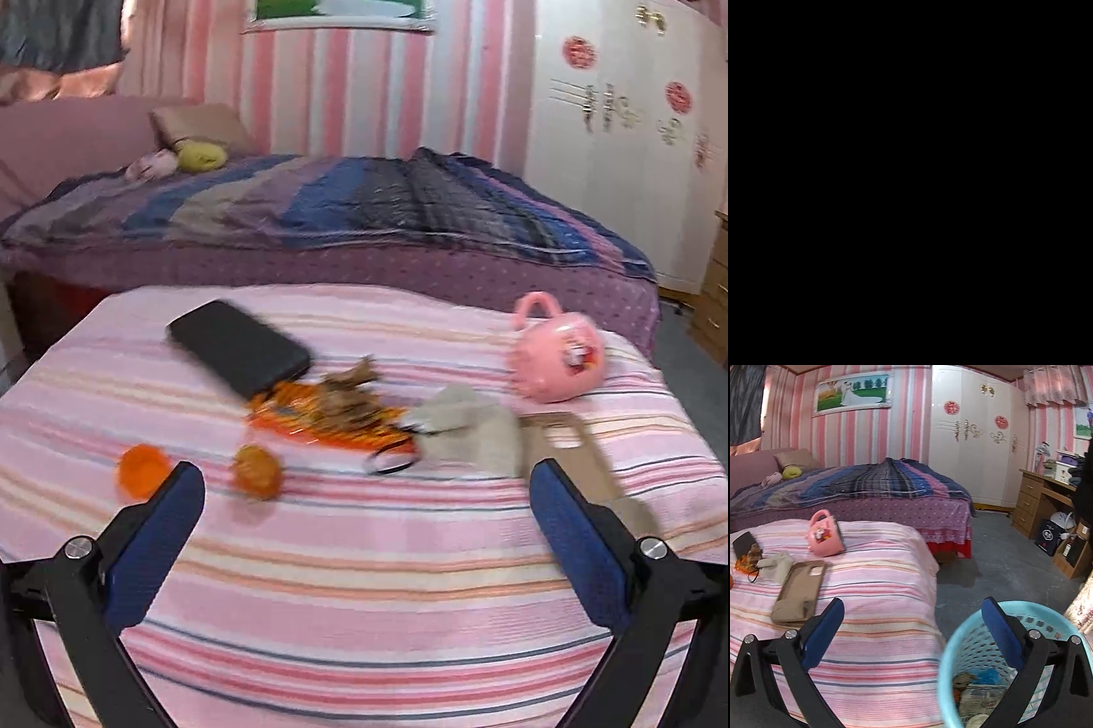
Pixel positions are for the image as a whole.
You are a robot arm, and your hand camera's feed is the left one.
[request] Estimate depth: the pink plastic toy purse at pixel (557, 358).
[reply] The distance between the lens and the pink plastic toy purse at pixel (557, 358) is 12.2 in.
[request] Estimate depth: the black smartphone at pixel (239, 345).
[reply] The distance between the lens and the black smartphone at pixel (239, 345) is 14.3 in.
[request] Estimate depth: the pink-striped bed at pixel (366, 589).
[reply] The distance between the lens and the pink-striped bed at pixel (366, 589) is 7.7 in.
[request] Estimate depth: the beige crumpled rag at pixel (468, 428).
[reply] The distance between the lens and the beige crumpled rag at pixel (468, 428) is 11.1 in.
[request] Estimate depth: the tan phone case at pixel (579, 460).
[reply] The distance between the lens and the tan phone case at pixel (579, 460) is 10.9 in.
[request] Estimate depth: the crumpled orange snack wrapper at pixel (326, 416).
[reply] The distance between the lens and the crumpled orange snack wrapper at pixel (326, 416) is 11.9 in.
